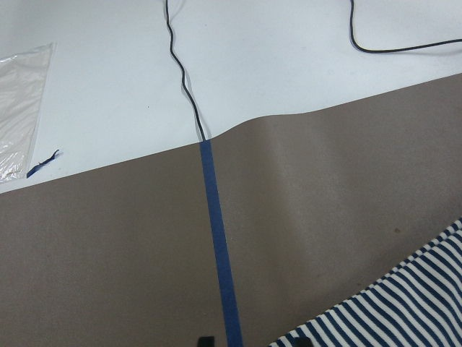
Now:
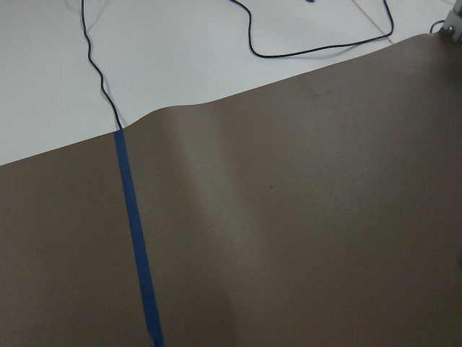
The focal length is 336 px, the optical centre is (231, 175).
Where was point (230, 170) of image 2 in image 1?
[341, 203]
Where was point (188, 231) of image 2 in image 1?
[286, 278]
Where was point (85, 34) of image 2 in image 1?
[168, 23]
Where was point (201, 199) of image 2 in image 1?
[303, 237]
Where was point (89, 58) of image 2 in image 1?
[171, 50]
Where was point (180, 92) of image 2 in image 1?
[268, 91]
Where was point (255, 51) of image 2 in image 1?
[358, 45]
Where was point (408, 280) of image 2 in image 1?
out of view
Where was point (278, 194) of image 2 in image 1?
[406, 243]
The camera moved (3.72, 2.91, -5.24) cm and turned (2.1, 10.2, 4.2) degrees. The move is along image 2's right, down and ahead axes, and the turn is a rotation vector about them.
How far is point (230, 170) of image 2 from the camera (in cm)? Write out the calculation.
Match in image 1: (341, 203)
Lens distortion: small
Without the rotation = (341, 203) rotated by (-2.1, -10.2, -4.2) degrees = (280, 208)
Disparity in x = 280 - 230 = 50 px
Pixels from centre = 280 - 231 = 49 px
Depth = (focal length * move right - pixels from centre * move ahead) / disparity = (336 * 3.72 - 49 * (-5.24)) / 50 = (1249.92 - (-256.76)) / 50 = 1506.68 / 50 = 30.1 cm
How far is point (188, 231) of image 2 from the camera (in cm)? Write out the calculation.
Match in image 1: (286, 278)
Lens distortion: small
Without the rotation = (286, 278) rotated by (-2.1, -10.2, -4.2) degrees = (234, 288)
Disparity in y = 288 - 231 = 57 px
Pixels from centre = 288 - 175 = 113 px
Depth = (focal length * move down - pixels from centre * move ahead) / disparity = (336 * 2.91 - 113 * (-5.24)) / 57 = (977.76 - (-592.12)) / 57 = 1569.88 / 57 = 27.5 cm
